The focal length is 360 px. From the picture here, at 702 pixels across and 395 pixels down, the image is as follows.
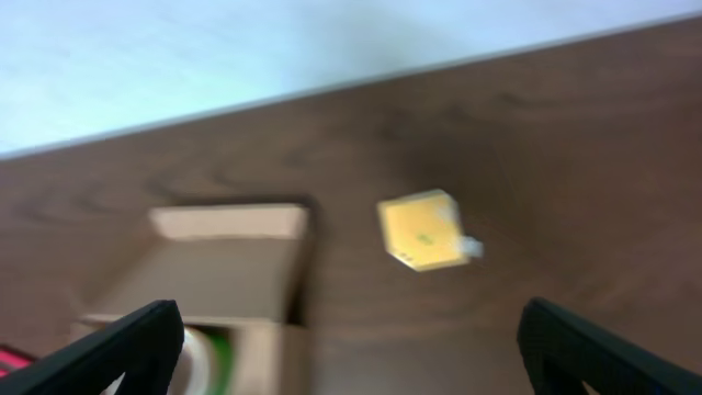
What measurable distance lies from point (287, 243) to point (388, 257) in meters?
0.12

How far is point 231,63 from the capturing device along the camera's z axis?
0.47 meters

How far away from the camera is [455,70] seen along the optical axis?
508 millimetres

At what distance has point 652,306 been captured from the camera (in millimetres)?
368

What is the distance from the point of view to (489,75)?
1.634ft

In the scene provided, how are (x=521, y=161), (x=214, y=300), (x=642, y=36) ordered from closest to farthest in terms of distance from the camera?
(x=214, y=300)
(x=521, y=161)
(x=642, y=36)

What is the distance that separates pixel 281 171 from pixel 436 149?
208mm

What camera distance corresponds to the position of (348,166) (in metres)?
0.47

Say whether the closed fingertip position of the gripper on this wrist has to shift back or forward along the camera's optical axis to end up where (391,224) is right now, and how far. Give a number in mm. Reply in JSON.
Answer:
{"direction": "forward", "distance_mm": 324}

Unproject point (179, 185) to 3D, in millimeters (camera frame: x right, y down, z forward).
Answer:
(-234, -14, 493)

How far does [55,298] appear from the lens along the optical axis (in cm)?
45.5

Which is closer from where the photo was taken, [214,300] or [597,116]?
[214,300]

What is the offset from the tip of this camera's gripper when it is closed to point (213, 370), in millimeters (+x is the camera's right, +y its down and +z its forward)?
(-133, 137, 254)

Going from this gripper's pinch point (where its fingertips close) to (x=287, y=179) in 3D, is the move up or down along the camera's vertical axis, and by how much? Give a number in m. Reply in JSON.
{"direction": "up", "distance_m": 0.057}

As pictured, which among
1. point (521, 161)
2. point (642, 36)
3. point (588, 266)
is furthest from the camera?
point (642, 36)

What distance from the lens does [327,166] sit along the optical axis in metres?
0.48

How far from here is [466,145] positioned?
1.518ft

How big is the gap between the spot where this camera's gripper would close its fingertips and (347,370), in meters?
0.33

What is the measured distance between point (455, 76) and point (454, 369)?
378 millimetres

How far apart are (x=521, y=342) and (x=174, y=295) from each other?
346 mm

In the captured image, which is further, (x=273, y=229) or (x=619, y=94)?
(x=619, y=94)

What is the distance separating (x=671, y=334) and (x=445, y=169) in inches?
11.17

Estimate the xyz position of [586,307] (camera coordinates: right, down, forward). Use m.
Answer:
(0.254, 0.119, 0.375)

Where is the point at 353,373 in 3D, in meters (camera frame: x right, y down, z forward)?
(0.006, 0.191, 0.380)

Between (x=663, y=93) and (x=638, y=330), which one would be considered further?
(x=663, y=93)

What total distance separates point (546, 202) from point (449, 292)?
0.16m

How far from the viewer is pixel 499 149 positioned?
0.46 m
